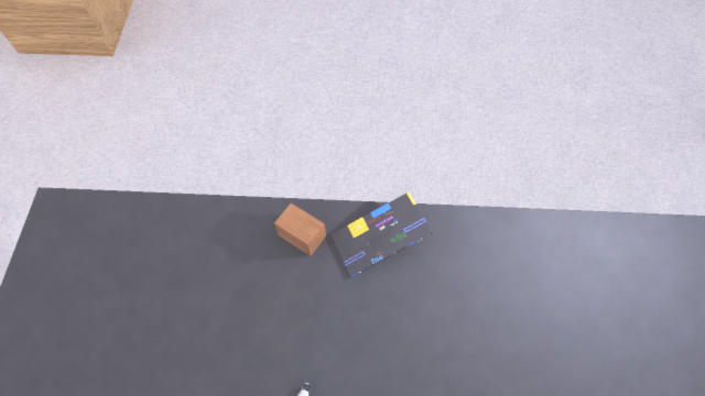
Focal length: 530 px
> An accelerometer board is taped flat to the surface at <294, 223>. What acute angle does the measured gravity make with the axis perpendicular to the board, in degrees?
0°
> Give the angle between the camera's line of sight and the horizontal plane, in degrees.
62°
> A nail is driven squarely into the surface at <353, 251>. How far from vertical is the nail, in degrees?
15°
